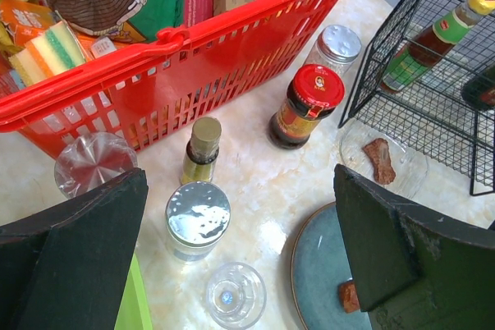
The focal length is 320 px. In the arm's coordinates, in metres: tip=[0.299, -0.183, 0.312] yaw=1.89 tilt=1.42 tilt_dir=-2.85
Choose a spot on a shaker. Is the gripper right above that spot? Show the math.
Shaker: pixel (335, 47)
Where the gripper would land: (209, 244)
Error right in the picture ≈ 0.148 m
Error up in the picture ≈ 0.249 m
Picture right, in the arm's axes = (cos(yaw), sin(yaw)) = (cos(1.89), sin(1.89)) = (-0.314, 0.949)
Picture up, in the arm's axes = (-sin(yaw), cos(yaw)) = (-0.949, -0.314)
Move = error right × picture right + error up × picture up = 0.148 × (-0.314, 0.949) + 0.249 × (-0.949, -0.314) = (-0.283, 0.062) m
Goal = tip + move = (0.299, -0.183) + (-0.283, 0.062) = (0.016, -0.121) m
Length of the move = √((-0.283)² + 0.062²) = 0.290 m
Lined up (within 0.02 m)? 0.290 ≥ 0.02, so no
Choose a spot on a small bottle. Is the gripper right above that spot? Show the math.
Small bottle: pixel (202, 151)
Where the gripper would land: (209, 244)
Error right in the picture ≈ -0.012 m
Error up in the picture ≈ 0.095 m
Picture right, in the arm's axes = (cos(yaw), sin(yaw)) = (cos(1.89), sin(1.89)) = (-0.314, 0.949)
Picture up, in the arm's axes = (-sin(yaw), cos(yaw)) = (-0.949, -0.314)
Move = error right × picture right + error up × picture up = -0.012 × (-0.314, 0.949) + 0.095 × (-0.949, -0.314) = (-0.086, -0.041) m
Goal = tip + move = (0.299, -0.183) + (-0.086, -0.041) = (0.213, -0.224) m
Length of the move = √((-0.086)² + (-0.041)²) = 0.095 m
Lined up (within 0.02 m)? 0.095 ≥ 0.02, so no
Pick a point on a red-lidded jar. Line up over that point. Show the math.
Red-lidded jar: pixel (308, 104)
Where the gripper would land: (209, 244)
Error right in the picture ≈ 0.112 m
Error up in the picture ≈ 0.172 m
Picture right, in the arm's axes = (cos(yaw), sin(yaw)) = (cos(1.89), sin(1.89)) = (-0.314, 0.949)
Picture up, in the arm's axes = (-sin(yaw), cos(yaw)) = (-0.949, -0.314)
Move = error right × picture right + error up × picture up = 0.112 × (-0.314, 0.949) + 0.172 × (-0.949, -0.314) = (-0.198, 0.052) m
Goal = tip + move = (0.299, -0.183) + (-0.198, 0.052) = (0.101, -0.131) m
Length of the move = √((-0.198)² + 0.052²) = 0.205 m
Already lined up (within 0.02 m)? 0.205 ≥ 0.02, so no
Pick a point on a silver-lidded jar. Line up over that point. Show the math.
Silver-lidded jar: pixel (197, 219)
Where the gripper would land: (209, 244)
Error right in the picture ≈ -0.012 m
Error up in the picture ≈ 0.020 m
Picture right, in the arm's axes = (cos(yaw), sin(yaw)) = (cos(1.89), sin(1.89)) = (-0.314, 0.949)
Picture up, in the arm's axes = (-sin(yaw), cos(yaw)) = (-0.949, -0.314)
Move = error right × picture right + error up × picture up = -0.012 × (-0.314, 0.949) + 0.020 × (-0.949, -0.314) = (-0.015, -0.018) m
Goal = tip + move = (0.299, -0.183) + (-0.015, -0.018) = (0.284, -0.201) m
Length of the move = √((-0.015)² + (-0.018)²) = 0.023 m
Already lined up (within 0.02 m)? 0.023 ≥ 0.02, so no
